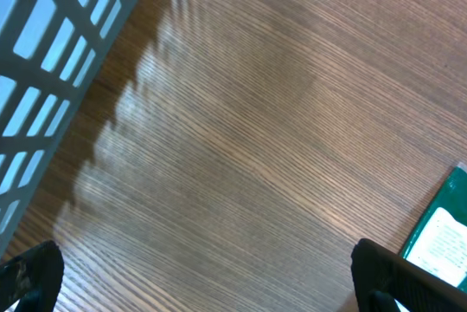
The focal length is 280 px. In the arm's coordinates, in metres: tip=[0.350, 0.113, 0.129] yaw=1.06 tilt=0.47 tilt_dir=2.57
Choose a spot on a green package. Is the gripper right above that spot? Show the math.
Green package: pixel (444, 247)
Spot straight below the gripper: (202, 199)
Error right in the image ≈ 0.205 m
Error up in the image ≈ -0.039 m
Image right, in the arm's axes = (cos(yaw), sin(yaw)) = (cos(1.06), sin(1.06)) = (0.489, 0.872)
Image up, in the arm's axes = (-sin(yaw), cos(yaw)) = (-0.872, 0.489)
Move = error right · image right + error up · image up = 0.205 · (0.489, 0.872) + (-0.039) · (-0.872, 0.489) = (0.134, 0.160) m
Target = tip + move = (0.350, 0.113) + (0.134, 0.160) = (0.484, 0.273) m
Distance to move = √(0.134² + 0.160²) = 0.209 m
Lined up (within 0.02 m)? 0.209 ≥ 0.02, so no
